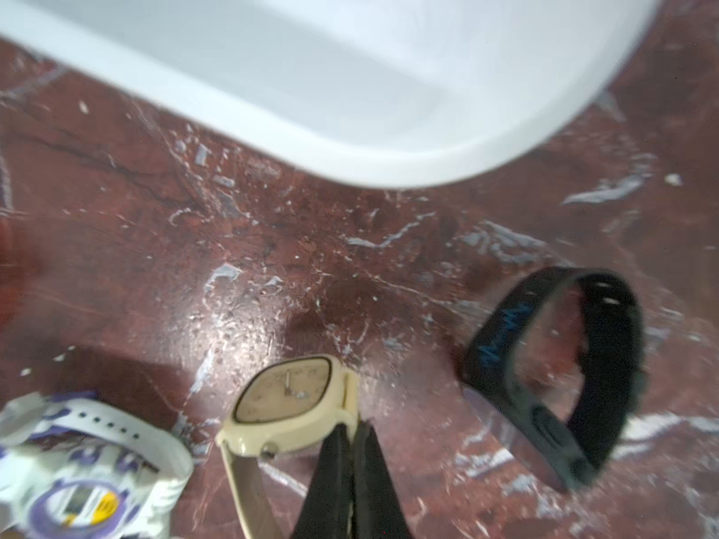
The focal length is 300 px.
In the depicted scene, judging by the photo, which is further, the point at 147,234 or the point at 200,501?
the point at 200,501

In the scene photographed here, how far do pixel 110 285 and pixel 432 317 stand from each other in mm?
132

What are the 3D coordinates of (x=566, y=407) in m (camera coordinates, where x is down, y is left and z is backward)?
(0.060, -0.096, -0.147)

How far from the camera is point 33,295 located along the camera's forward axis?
115 mm

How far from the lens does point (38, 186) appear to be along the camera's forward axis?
10.9 centimetres

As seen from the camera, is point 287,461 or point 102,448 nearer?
point 102,448

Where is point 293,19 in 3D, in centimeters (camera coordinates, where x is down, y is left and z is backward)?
(-8.2, 2.4, -10.5)

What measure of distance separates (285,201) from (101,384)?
106mm

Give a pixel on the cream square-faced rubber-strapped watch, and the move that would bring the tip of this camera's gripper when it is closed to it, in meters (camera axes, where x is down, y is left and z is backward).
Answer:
(292, 403), offset (-0.014, 0.015, 0.011)

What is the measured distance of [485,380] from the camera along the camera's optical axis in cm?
11.1

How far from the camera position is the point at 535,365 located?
0.464ft

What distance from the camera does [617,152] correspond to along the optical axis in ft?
0.419

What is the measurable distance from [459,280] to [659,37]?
0.377ft

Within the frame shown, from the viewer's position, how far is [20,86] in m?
0.103

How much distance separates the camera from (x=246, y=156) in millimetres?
114

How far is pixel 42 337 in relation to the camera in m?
0.118

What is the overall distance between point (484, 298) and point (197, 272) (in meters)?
0.121
